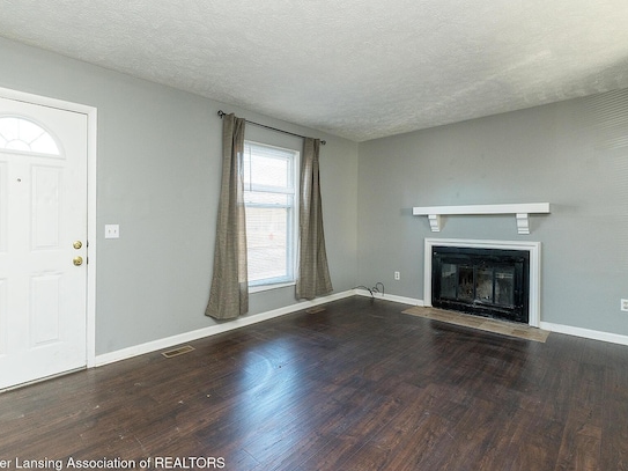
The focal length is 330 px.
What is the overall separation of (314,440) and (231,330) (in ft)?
6.75

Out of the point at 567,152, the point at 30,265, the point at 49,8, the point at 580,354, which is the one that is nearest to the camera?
the point at 49,8

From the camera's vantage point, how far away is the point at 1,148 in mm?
2255

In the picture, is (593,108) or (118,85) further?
(593,108)

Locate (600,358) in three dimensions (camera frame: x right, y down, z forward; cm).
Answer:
(258, 110, 306)

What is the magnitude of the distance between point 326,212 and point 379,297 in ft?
5.30

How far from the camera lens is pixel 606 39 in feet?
8.09

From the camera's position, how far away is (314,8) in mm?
2043

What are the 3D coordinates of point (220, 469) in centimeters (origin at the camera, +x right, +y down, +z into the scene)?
(-47, 116, 159)

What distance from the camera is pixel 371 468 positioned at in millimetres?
1633

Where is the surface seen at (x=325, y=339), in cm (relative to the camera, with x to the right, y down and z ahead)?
(11, 109, 343)

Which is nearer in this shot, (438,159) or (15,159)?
(15,159)

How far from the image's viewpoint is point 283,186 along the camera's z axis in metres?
4.42

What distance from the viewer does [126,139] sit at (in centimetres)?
285

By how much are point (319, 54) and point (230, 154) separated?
4.68ft

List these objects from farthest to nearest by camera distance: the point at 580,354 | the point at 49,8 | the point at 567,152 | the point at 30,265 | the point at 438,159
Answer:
1. the point at 438,159
2. the point at 567,152
3. the point at 580,354
4. the point at 30,265
5. the point at 49,8

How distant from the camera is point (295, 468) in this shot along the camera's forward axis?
5.31 ft

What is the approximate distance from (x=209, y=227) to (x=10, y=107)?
1.83m

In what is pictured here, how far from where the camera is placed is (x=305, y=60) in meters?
2.69

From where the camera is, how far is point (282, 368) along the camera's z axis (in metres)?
2.73

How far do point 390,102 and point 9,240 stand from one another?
12.1 feet

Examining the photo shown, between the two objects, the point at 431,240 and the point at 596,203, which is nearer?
the point at 596,203

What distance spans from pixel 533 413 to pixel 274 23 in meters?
3.05
